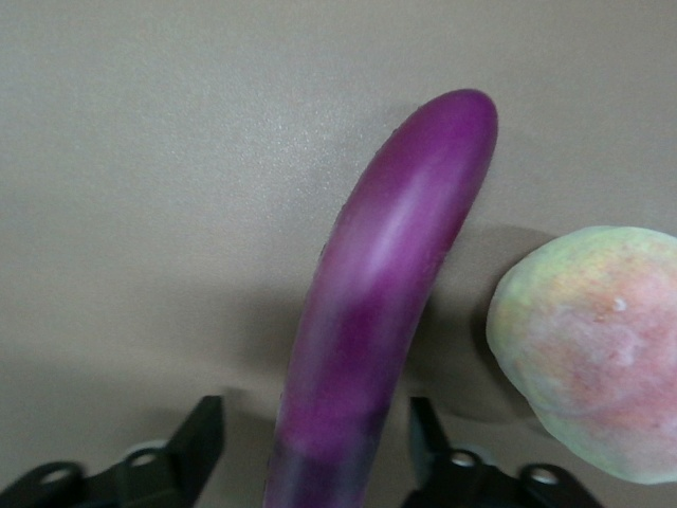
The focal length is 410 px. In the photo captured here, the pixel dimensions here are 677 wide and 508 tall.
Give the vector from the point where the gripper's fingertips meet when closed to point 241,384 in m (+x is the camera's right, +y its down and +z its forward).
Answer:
(-0.031, -0.011, 0.003)

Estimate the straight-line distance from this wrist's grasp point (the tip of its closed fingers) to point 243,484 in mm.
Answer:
45

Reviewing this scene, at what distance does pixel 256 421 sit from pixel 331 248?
0.277 ft

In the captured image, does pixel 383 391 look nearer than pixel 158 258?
Yes

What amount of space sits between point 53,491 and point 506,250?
6.29 inches

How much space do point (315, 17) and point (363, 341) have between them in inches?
4.90

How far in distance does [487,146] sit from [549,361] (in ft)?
0.229

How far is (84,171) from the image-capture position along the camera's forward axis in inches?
6.38

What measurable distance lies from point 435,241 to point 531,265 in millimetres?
33

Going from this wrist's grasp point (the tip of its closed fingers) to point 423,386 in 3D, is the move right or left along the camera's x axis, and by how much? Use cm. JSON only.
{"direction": "right", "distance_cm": 4.4}

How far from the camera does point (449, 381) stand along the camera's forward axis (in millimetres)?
166

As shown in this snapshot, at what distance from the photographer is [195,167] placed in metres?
0.162

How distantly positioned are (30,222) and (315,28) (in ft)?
0.452

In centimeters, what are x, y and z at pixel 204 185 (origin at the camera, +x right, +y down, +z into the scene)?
(-5.4, -2.9, 16.2)

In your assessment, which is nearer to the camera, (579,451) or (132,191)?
(579,451)

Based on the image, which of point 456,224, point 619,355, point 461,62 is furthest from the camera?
point 461,62

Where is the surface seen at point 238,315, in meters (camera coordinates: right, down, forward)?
(-0.042, 0.023, 0.166)

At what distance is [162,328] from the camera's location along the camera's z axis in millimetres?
166

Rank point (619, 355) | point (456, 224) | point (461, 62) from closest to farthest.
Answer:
point (619, 355) < point (456, 224) < point (461, 62)

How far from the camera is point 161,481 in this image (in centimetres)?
9.9

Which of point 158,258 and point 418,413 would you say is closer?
point 418,413

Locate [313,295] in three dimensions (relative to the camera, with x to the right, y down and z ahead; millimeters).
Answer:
(-9, 12, 136)

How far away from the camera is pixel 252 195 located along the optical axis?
16.3cm

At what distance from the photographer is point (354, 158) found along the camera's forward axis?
0.161 metres

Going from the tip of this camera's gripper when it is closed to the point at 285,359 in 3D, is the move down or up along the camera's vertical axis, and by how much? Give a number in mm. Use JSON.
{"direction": "up", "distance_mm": 21}

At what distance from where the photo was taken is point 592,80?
0.159m

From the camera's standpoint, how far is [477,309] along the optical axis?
164 millimetres
